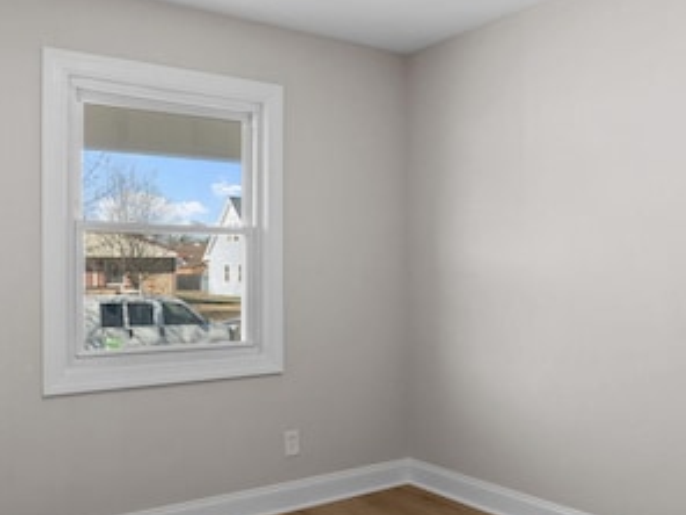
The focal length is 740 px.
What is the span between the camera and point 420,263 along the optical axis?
4.19 meters

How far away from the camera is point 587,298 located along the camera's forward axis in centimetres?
318

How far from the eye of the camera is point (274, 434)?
3.82 meters

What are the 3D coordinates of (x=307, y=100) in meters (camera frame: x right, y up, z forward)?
(-0.17, 0.82, 4.00)

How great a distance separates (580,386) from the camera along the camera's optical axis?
320cm

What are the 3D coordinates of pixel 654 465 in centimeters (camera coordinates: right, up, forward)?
(127, -85, 285)

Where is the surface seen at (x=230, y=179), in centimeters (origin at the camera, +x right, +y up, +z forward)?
(-56, 39, 390)

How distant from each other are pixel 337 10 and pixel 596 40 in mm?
1244

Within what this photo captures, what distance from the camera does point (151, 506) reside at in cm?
345

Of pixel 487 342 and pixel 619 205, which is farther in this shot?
pixel 487 342

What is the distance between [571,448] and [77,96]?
270 centimetres

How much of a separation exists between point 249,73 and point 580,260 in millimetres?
1876

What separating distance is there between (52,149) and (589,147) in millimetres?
2296

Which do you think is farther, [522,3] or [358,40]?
[358,40]

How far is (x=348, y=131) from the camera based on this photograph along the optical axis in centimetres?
413

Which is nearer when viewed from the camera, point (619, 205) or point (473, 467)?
point (619, 205)

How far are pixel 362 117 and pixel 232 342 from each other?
56.1 inches

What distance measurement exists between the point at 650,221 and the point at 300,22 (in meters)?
2.00

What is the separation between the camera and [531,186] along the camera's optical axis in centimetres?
348

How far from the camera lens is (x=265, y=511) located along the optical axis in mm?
3717

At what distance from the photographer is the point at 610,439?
3043 mm
